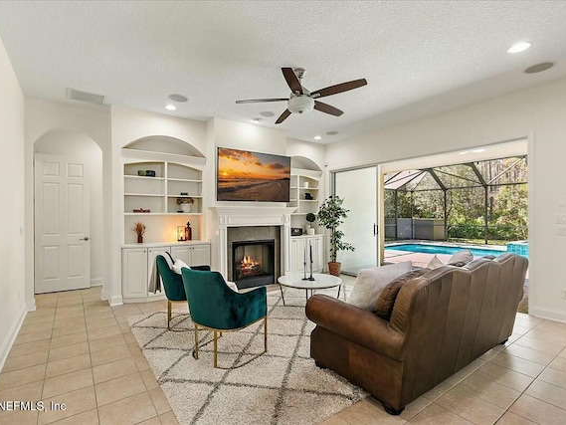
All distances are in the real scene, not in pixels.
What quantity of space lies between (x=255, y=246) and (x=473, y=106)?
13.8ft

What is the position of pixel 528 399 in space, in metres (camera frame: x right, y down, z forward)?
(1.76, 1.34, 2.22)

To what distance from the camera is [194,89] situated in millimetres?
3963

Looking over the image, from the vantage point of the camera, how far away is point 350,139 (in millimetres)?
6576

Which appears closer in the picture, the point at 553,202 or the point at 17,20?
the point at 17,20

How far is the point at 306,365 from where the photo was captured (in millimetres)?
2634

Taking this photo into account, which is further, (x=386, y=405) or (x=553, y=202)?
(x=553, y=202)

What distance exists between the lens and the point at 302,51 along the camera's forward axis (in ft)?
10.1

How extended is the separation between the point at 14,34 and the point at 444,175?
11.7m

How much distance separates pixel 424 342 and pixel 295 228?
490 cm

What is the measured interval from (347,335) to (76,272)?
5.30 m

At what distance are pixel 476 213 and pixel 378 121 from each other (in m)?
8.03

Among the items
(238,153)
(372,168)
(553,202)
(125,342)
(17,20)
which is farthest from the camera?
(372,168)

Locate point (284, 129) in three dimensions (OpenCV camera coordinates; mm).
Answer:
(32, -1603, 5878)

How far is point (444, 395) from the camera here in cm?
225

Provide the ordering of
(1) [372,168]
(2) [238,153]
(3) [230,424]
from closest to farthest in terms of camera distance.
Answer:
1. (3) [230,424]
2. (2) [238,153]
3. (1) [372,168]

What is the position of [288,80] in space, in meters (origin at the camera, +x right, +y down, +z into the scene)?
(0.06, -1.34, 3.06)

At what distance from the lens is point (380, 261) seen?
6.60 metres

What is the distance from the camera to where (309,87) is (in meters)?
3.97

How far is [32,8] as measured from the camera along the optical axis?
2378 millimetres

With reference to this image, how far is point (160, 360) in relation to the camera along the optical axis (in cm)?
271

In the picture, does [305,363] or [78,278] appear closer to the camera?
[305,363]

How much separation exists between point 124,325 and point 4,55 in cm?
313
